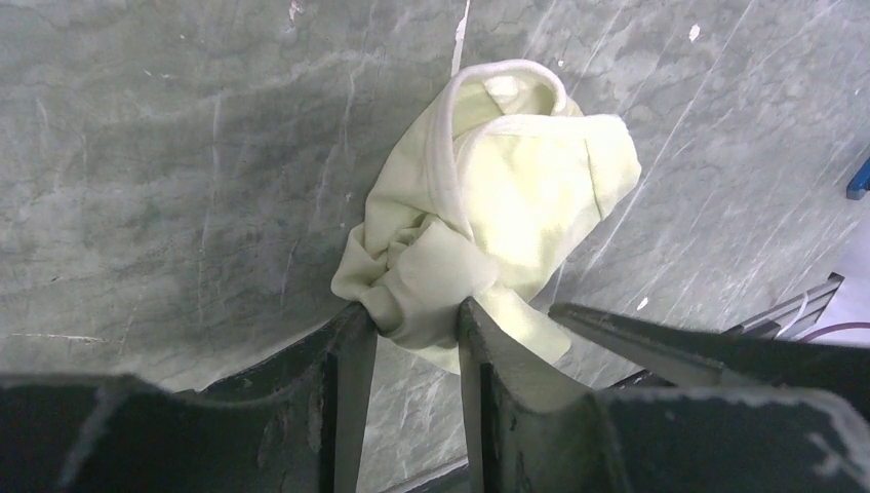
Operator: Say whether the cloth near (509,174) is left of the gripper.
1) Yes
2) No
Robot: 2
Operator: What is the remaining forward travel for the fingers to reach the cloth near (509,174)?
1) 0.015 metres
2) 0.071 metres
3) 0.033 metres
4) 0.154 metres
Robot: 3
